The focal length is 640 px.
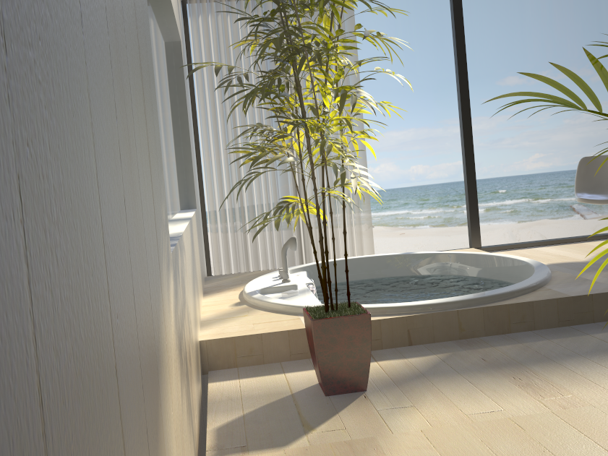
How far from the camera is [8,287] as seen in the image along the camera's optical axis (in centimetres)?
35

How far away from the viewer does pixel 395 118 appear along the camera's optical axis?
15137 mm

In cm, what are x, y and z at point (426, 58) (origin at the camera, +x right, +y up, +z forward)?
(289, 400, 1499)

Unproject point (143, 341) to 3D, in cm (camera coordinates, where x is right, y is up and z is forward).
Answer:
(-22, -16, 89)

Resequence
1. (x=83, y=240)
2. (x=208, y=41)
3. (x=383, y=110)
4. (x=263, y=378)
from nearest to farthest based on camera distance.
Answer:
(x=83, y=240) → (x=263, y=378) → (x=208, y=41) → (x=383, y=110)

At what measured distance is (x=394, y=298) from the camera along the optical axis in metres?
3.52

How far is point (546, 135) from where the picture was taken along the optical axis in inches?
585

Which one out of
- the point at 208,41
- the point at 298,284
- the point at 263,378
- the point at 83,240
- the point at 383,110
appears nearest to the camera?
the point at 83,240

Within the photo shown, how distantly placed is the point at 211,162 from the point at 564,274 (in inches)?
96.4

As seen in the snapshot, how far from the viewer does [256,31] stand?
200 centimetres

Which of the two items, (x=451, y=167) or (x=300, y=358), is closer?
(x=300, y=358)

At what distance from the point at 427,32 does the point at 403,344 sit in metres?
13.5

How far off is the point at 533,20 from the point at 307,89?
1391 centimetres

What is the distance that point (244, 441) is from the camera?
186 cm

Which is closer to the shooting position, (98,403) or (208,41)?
(98,403)

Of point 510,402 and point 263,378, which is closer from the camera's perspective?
point 510,402

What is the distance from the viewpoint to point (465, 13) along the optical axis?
14820 millimetres

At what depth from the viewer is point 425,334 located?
2665 mm

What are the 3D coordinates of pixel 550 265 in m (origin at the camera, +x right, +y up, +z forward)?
(1.60, -0.24, 4.19)

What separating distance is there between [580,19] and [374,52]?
185 inches

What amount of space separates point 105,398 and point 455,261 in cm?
362

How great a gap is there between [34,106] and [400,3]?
1558 centimetres

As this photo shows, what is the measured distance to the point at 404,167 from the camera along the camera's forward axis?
15.2m
